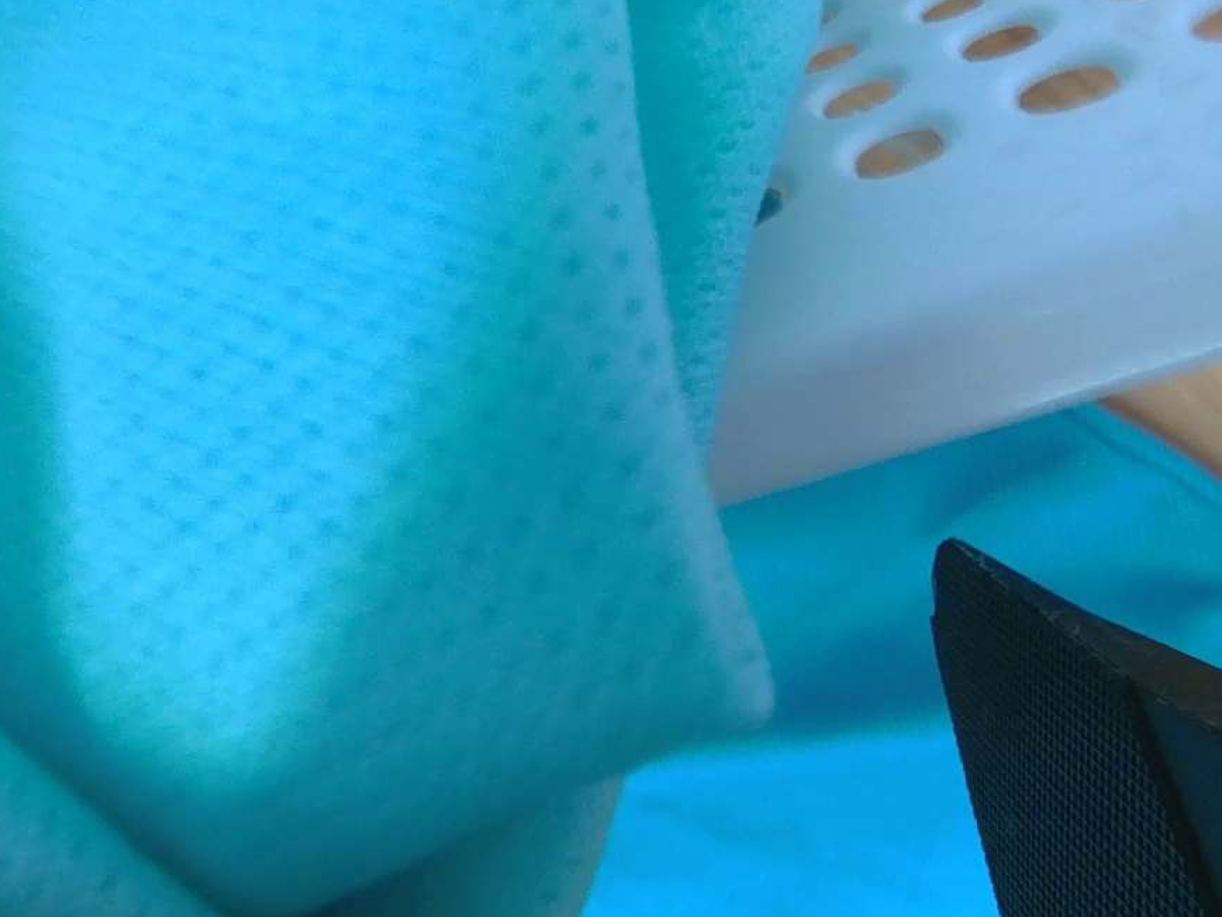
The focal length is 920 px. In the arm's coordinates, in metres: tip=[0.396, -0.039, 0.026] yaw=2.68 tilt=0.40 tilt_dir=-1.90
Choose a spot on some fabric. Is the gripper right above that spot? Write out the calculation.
Fabric: at (793, 838)
Spot straight below the gripper: (672, 511)
Offset right in the picture ~ 0.028 m
Offset up in the picture ~ -0.087 m
Picture right, in the arm's axes = (cos(yaw), sin(yaw)) = (cos(2.68), sin(2.68)) = (-0.895, 0.445)
Picture up, in the arm's axes = (-sin(yaw), cos(yaw)) = (-0.445, -0.895)
Move = offset right * picture right + offset up * picture up = 0.028 * (-0.895, 0.445) + (-0.087) * (-0.445, -0.895) = (0.014, 0.090) m
Goal = tip + move = (0.396, -0.039) + (0.014, 0.090) = (0.410, 0.051) m
Length of the move = sqrt(0.014**2 + 0.090**2) = 0.091 m
Lined up (within 0.02 m)? 0.091 >= 0.02, so no
